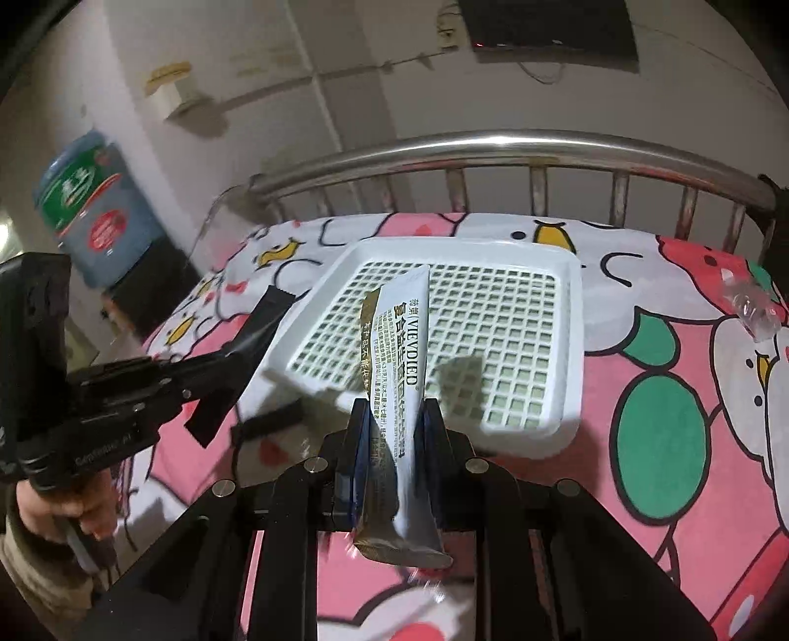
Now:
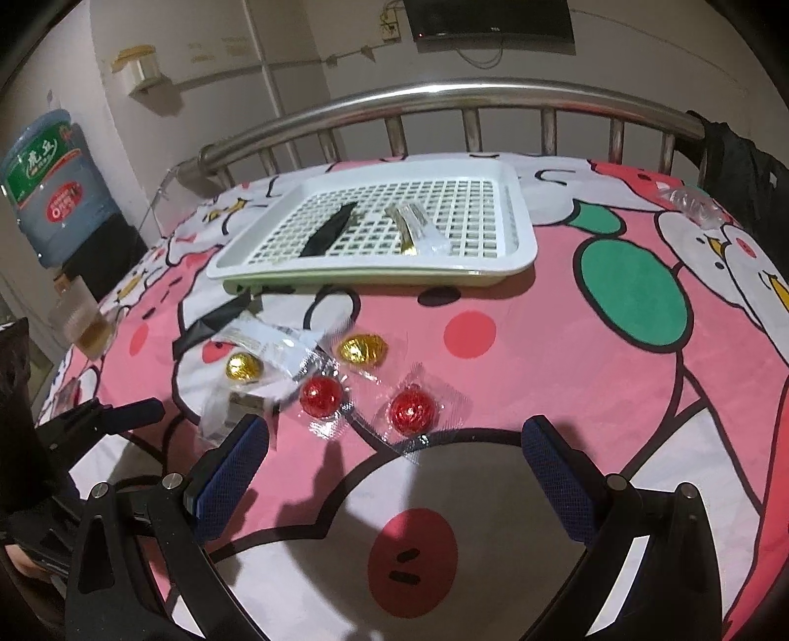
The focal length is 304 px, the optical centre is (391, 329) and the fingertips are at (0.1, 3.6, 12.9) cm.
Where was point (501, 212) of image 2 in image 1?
[558, 337]
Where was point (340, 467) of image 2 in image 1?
[374, 585]
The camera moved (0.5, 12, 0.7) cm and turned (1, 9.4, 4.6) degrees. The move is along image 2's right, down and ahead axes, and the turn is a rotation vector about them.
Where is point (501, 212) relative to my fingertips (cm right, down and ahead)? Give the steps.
Match in image 1: (558, 337)
Lens distortion: too large to triangulate
Estimated depth: about 27.8 cm
Right of the camera: about 11.2 cm
Down from the camera: about -11.9 cm
From the fingertips = (right, down, depth) - fingertips = (11.2, -11.9, 27.8) - (0.1, 3.6, 12.9) = (11.1, -15.5, 14.9) cm
If I closed now, would that point be between the fingertips? no
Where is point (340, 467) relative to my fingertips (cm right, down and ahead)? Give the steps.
Match in image 1: (374, 585)
Lens distortion: too large to triangulate
Estimated depth: about 15.2 cm
Right of the camera: about -2.8 cm
Down from the camera: about 7.5 cm
From the fingertips = (right, down, depth) - fingertips = (-2.8, 7.5, 15.2) - (0.1, 3.6, 12.9) = (-2.9, 3.9, 2.3) cm
If I closed now, would that point be between the fingertips? no
